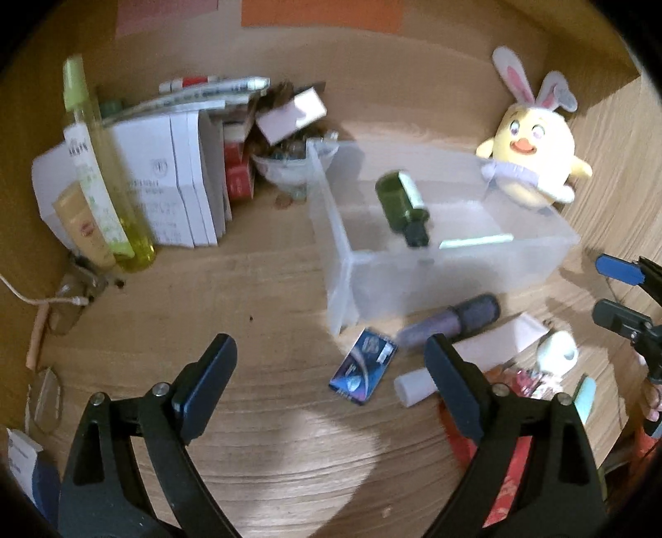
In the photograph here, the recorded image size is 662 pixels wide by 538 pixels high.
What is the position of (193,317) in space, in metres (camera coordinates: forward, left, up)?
(0.178, 0.108, -0.039)

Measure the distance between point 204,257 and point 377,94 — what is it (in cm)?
30.8

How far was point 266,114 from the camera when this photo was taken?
0.228 meters

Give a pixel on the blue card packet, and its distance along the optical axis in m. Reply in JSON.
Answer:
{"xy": [363, 371], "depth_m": 0.153}

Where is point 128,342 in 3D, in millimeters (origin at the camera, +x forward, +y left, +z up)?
(154, 167, -62)

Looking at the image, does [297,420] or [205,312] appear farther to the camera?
[205,312]

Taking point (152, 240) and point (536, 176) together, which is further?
point (536, 176)

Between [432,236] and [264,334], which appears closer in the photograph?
[264,334]

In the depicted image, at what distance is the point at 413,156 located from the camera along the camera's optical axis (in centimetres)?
24.9

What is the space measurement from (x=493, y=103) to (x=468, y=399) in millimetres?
476

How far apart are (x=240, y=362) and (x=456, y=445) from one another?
6.12 inches

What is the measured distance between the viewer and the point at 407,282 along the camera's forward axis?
0.150 m

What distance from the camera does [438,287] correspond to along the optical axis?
6.56 inches

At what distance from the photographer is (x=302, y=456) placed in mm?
119

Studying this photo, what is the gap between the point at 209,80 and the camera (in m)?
0.217

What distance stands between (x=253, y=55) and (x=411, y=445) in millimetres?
411

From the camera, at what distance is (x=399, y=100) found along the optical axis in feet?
0.994

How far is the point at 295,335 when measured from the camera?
17.6cm
